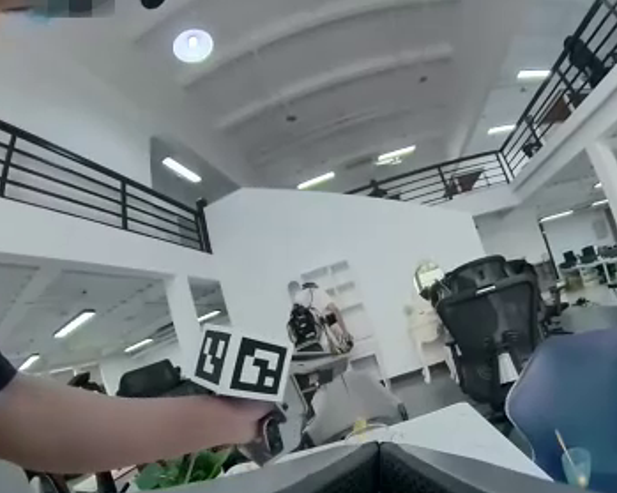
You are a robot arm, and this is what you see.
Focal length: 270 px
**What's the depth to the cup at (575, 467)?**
0.28 meters.

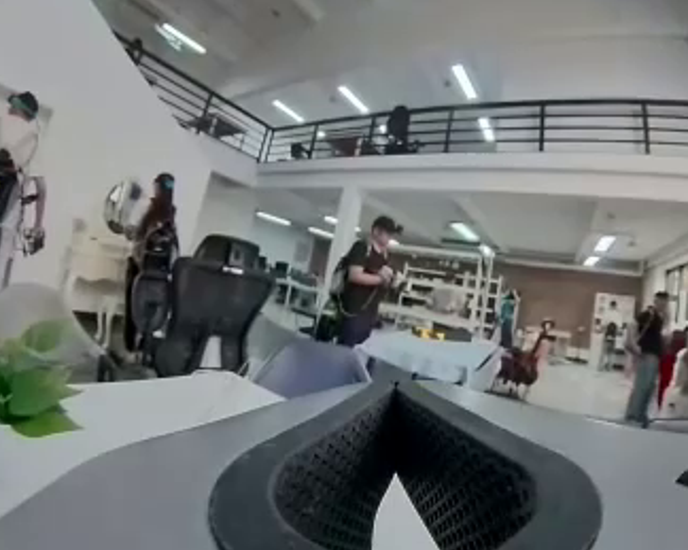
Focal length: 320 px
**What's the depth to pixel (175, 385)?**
0.73 meters.

